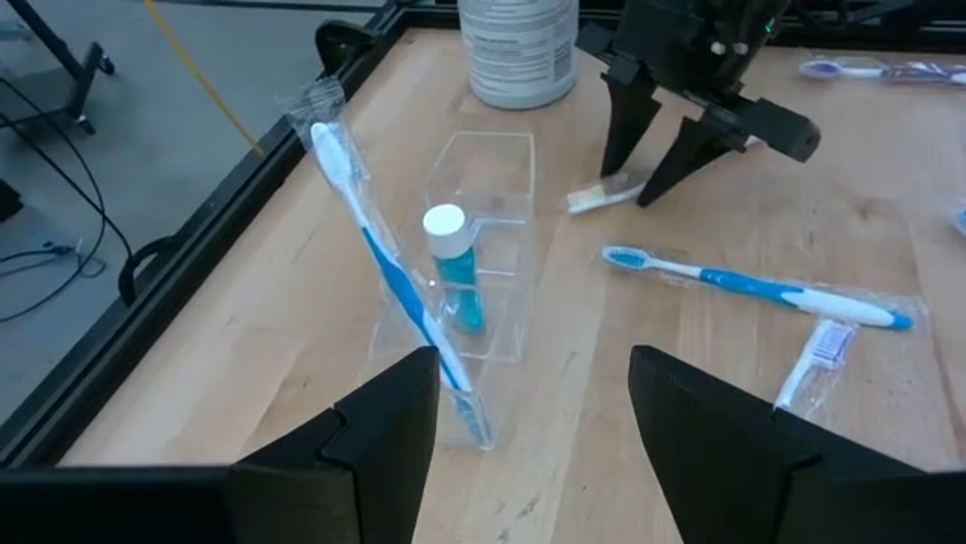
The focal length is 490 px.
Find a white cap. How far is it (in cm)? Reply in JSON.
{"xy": [444, 219], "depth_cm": 25.4}
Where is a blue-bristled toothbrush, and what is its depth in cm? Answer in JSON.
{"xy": [812, 301], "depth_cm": 29.7}
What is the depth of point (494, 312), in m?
0.327
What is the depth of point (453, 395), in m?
0.275
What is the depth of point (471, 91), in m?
0.487
